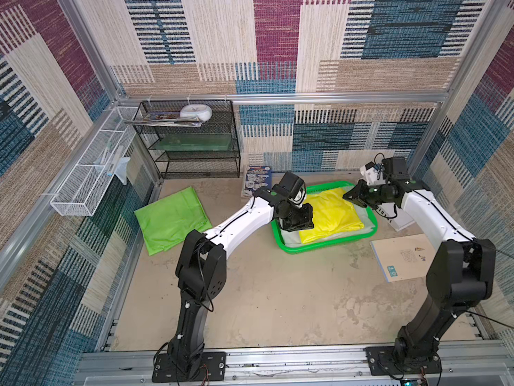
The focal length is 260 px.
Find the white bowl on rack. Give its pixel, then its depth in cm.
(202, 112), 90.1 cm
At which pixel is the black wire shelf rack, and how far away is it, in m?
(193, 139), 1.084 m
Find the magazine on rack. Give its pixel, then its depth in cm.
(158, 118), 93.9 cm
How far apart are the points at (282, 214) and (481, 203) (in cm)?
66.0
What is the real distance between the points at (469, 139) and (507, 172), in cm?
18.9
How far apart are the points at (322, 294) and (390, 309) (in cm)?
21.7
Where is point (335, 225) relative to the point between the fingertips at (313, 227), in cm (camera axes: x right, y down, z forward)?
8.5, -0.4, 5.2
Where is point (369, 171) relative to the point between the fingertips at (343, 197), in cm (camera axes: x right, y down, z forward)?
7.1, -8.1, -5.5
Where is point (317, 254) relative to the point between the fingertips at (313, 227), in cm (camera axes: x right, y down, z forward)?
3.0, 10.9, 9.0
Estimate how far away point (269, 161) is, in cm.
121.6
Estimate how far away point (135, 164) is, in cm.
109.5
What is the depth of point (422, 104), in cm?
101.0
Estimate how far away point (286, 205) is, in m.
0.69
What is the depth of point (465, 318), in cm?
83.2
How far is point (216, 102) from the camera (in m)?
0.94
